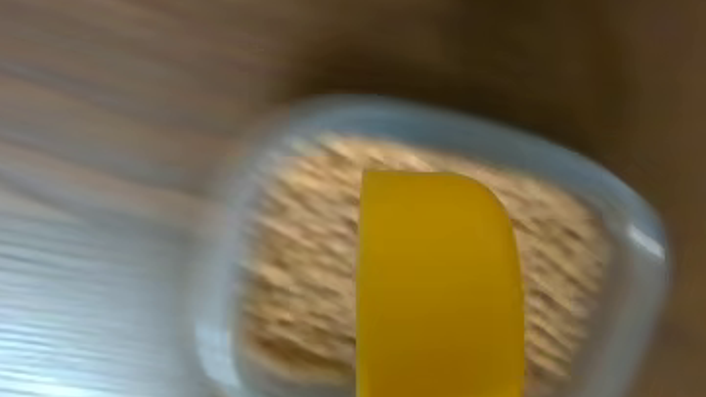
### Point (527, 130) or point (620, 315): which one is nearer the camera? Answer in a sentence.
Point (620, 315) is closer.

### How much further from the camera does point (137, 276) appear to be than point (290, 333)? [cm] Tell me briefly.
by 3.9 centimeters

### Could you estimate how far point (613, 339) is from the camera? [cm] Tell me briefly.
Roughly 24.3 centimeters from the viewpoint.

